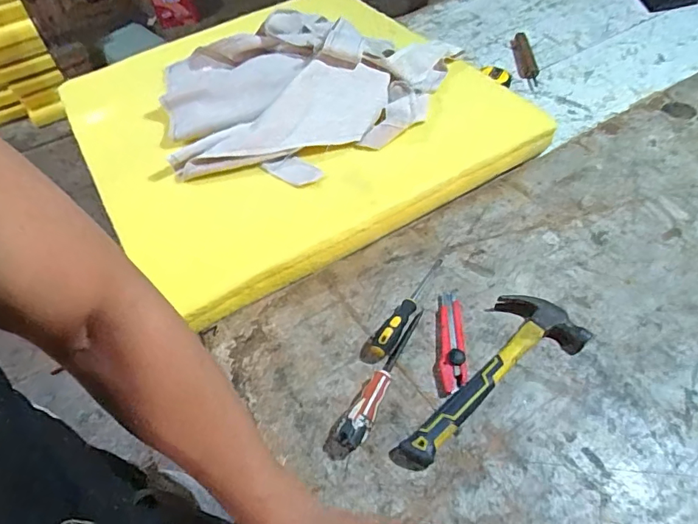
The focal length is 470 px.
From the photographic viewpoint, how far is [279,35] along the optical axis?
35.39 inches

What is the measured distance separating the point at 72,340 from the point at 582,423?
0.53 metres

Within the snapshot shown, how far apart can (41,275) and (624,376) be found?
1.999 ft

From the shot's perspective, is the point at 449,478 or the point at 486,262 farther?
the point at 486,262

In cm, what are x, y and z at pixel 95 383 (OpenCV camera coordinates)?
(-18.7, 9.0, 35.1)

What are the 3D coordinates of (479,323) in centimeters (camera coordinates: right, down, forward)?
(17.6, 8.3, 64.2)

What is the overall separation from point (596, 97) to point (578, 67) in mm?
112

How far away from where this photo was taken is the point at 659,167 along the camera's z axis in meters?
0.80

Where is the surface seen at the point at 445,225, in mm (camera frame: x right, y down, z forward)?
(152, -58, 751)

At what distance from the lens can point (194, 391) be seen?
36.1 cm

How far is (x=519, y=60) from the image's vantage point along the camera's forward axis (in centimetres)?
105.1

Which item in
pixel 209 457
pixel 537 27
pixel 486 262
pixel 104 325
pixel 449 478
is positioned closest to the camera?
pixel 104 325

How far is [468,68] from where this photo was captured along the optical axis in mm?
928

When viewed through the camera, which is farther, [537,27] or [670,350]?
[537,27]

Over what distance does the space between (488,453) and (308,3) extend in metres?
0.99

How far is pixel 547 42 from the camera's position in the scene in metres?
1.06

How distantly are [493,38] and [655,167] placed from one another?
495mm

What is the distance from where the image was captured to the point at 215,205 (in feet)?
2.57

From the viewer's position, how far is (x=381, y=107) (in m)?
0.81

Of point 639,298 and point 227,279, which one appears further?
point 227,279

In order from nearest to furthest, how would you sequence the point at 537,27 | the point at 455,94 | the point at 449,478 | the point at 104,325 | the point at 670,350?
the point at 104,325
the point at 449,478
the point at 670,350
the point at 455,94
the point at 537,27

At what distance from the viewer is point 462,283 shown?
0.68 m

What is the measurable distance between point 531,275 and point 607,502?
30.0cm
